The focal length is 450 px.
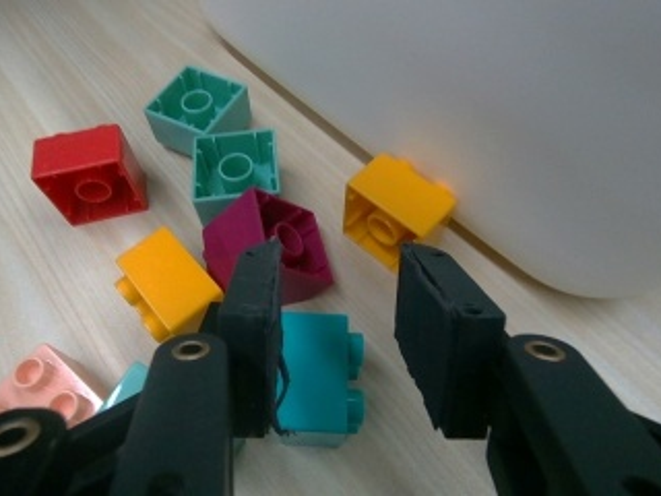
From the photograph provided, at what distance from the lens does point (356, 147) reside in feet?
0.65

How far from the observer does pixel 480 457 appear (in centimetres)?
13.8

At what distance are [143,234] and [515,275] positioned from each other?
0.14 metres

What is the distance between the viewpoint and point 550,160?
119 millimetres

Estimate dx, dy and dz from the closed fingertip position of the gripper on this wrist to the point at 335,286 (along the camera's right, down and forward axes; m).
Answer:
(0.000, 0.008, 0.053)

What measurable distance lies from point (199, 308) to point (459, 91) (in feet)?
0.31

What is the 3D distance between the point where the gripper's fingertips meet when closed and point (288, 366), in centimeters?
2.9

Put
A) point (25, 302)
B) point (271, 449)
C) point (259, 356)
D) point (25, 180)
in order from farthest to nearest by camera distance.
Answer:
point (25, 180), point (25, 302), point (271, 449), point (259, 356)

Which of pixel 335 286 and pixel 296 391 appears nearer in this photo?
pixel 296 391

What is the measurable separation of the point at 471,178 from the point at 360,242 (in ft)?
0.16

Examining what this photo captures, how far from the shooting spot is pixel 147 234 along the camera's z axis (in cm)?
17.5

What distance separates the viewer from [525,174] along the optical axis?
0.13m

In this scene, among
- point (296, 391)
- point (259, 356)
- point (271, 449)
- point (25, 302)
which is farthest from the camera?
point (25, 302)

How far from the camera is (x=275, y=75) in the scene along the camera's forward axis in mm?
201

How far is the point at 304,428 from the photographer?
4.41 inches

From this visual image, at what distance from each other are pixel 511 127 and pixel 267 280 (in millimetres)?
79

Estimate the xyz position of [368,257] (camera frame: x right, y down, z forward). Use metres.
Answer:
(0.014, 0.004, 0.172)

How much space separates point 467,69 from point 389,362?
0.09 metres

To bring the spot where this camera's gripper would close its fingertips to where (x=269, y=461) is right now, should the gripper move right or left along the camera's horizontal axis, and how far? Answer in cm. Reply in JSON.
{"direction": "left", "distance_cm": 2.0}

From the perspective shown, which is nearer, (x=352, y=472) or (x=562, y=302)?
(x=352, y=472)

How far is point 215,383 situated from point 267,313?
0.051 ft

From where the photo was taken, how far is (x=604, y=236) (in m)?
0.12

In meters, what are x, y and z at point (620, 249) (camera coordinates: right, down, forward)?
(0.077, 0.000, 0.125)

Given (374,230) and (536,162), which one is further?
(374,230)

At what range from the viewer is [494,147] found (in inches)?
5.11

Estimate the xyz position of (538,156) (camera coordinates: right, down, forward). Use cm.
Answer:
(5.4, -2.4, 12.1)

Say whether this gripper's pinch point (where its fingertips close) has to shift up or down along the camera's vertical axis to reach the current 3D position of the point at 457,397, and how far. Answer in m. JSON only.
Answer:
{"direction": "down", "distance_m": 0.019}
